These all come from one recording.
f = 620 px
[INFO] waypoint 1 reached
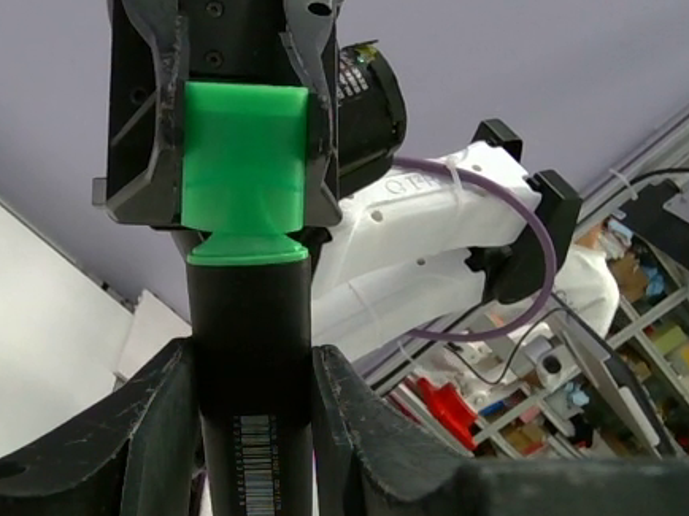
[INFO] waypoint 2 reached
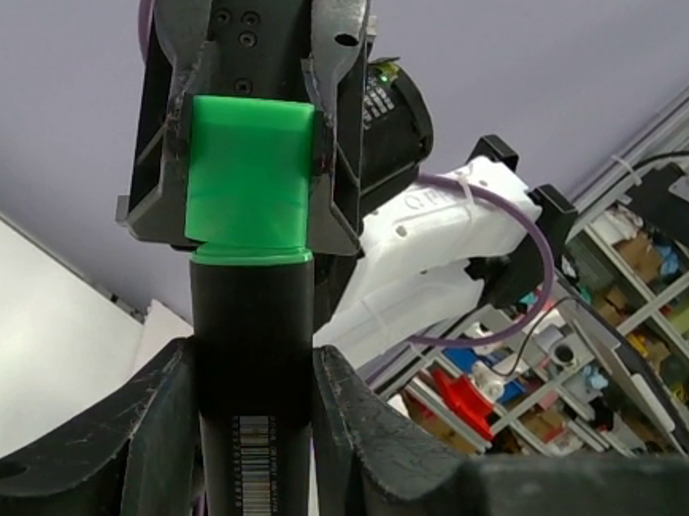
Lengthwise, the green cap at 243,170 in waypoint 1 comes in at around 3.6 centimetres.
